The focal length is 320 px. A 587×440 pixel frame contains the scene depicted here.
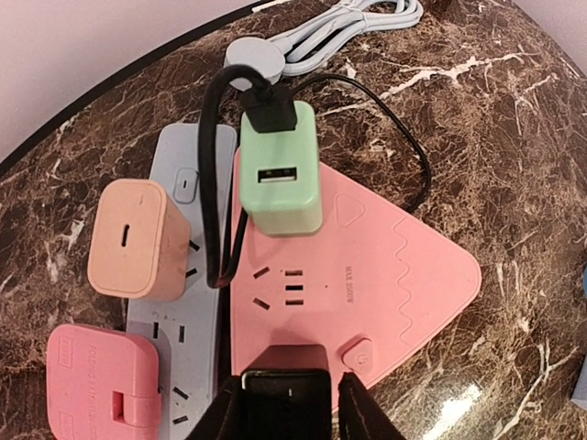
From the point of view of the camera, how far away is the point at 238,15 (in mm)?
240

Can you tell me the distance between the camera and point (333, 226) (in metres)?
0.137

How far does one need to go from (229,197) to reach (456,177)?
15.4 cm

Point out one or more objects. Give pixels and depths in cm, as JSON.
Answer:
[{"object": "green plug", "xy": [280, 174], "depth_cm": 9.9}, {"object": "peach plug", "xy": [138, 238], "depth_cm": 10.0}, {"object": "pink plug", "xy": [96, 390], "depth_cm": 10.5}, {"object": "grey-blue power strip", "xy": [183, 157], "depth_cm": 15.4}, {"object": "black plug", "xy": [284, 409], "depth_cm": 7.4}, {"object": "pink triangular socket", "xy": [404, 267], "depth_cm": 13.0}]

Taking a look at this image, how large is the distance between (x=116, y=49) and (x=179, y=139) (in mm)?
132

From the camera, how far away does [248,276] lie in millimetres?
137

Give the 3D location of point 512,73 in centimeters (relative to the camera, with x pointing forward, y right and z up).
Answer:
(23.9, 23.2, 15.1)

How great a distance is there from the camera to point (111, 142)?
18.5 cm

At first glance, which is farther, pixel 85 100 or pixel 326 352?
pixel 85 100

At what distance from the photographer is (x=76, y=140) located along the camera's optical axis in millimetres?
184

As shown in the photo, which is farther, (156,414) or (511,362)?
(511,362)

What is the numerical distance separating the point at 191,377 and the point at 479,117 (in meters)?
0.268

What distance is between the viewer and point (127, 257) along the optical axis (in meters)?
0.098

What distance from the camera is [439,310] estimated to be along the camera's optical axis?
0.125 m

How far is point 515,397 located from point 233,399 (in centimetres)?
20.4

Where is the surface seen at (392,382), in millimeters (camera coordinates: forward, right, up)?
(155, 60, -91)

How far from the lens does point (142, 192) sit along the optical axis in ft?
0.343

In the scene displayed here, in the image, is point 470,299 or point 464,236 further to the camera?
point 464,236
